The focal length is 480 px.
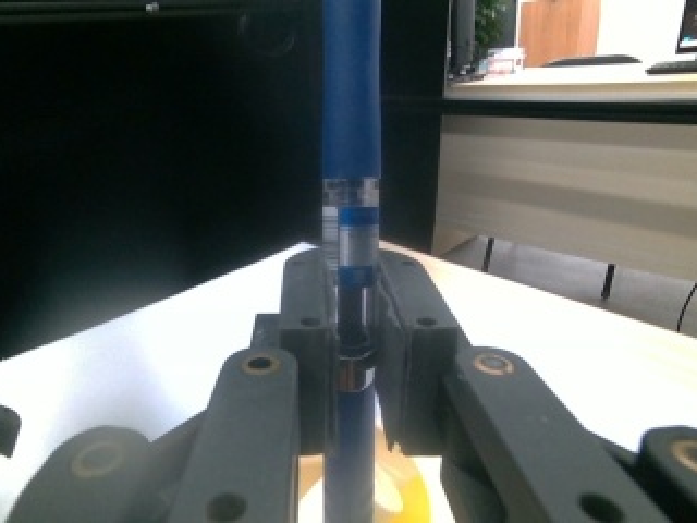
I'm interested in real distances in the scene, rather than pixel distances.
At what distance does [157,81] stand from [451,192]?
110.0 cm

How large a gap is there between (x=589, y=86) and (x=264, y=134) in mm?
837

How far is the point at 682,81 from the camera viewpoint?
1118 millimetres

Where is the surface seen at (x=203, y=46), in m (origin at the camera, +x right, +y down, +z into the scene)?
(-0.263, -0.389, 0.836)

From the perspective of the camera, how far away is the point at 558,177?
1.403 m

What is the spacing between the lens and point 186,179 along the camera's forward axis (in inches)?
33.58

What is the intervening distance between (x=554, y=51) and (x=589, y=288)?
1872 mm

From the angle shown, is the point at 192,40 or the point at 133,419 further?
the point at 192,40

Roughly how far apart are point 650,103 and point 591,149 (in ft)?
1.501

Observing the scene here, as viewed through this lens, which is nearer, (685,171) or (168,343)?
(168,343)

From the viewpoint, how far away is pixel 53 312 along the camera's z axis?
74.6 centimetres

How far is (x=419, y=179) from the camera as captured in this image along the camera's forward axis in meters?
1.284

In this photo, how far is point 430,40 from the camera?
121.6 centimetres

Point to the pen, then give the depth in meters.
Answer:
(349,164), 0.080 meters

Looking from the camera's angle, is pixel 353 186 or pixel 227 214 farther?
pixel 227 214

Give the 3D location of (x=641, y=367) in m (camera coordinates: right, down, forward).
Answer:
(0.217, 0.079, 0.370)

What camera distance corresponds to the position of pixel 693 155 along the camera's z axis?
118.2 cm

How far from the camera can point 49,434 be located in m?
0.302
